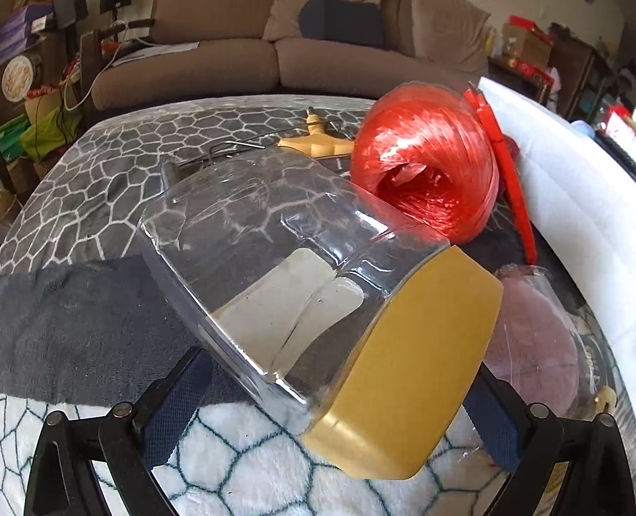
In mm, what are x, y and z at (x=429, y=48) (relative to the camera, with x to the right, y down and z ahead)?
(537, -1051, 1049)

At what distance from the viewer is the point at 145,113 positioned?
29.6cm

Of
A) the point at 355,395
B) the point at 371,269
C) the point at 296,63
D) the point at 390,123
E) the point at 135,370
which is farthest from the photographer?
the point at 296,63

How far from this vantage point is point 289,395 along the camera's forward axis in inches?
2.40

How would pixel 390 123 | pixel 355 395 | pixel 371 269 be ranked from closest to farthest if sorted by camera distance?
pixel 355 395 → pixel 371 269 → pixel 390 123

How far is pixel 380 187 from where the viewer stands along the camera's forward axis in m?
0.155

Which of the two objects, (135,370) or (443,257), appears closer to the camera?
(443,257)

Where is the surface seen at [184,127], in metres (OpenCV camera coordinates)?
(-0.148, -0.144, 0.265)

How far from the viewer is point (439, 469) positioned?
92 millimetres

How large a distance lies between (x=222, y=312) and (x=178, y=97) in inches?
33.41

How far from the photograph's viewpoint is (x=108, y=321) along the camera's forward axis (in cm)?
11.9

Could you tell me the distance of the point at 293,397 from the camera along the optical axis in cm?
6.1

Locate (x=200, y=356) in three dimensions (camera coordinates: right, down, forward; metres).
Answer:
(-0.046, 0.038, 0.098)

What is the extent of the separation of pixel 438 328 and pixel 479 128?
11.7 centimetres

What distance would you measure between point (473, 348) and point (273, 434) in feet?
0.276

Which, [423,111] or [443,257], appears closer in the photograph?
[443,257]

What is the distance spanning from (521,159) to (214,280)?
0.944ft

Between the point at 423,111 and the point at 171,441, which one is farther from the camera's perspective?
the point at 423,111

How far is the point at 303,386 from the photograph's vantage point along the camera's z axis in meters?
0.062

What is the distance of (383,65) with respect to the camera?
765 millimetres

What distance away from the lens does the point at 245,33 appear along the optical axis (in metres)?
0.913

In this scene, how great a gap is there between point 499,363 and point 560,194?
181mm

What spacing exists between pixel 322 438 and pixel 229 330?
37mm
